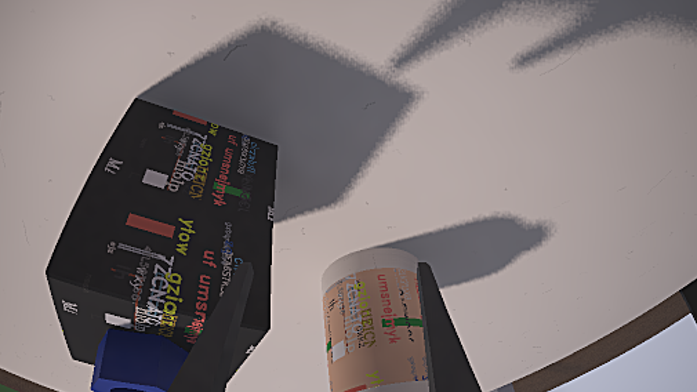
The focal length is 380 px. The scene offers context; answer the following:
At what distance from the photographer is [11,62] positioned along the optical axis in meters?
0.116

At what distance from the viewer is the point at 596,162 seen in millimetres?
192

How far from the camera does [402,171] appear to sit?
0.609ft

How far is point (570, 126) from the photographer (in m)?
0.173

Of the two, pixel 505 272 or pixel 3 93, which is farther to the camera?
pixel 505 272

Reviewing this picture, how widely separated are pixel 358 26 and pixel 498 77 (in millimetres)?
65

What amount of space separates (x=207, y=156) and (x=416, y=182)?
10.3 centimetres

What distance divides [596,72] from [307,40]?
134mm

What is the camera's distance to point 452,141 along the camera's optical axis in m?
0.175

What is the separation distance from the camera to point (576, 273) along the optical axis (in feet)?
0.934

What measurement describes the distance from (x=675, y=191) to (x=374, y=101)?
25.3 centimetres

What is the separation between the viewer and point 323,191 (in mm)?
190

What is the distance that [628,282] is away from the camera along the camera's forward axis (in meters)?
0.320

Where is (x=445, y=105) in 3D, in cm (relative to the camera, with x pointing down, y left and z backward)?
(-4.0, -4.2, -16.0)

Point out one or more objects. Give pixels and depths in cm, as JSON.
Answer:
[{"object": "bottle", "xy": [377, 355], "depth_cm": 17.8}, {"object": "box", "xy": [166, 233], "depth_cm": 10.8}, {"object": "nut", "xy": [135, 367], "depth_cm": 9.3}]

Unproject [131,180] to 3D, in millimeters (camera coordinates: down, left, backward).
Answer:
(-6, 72, -114)
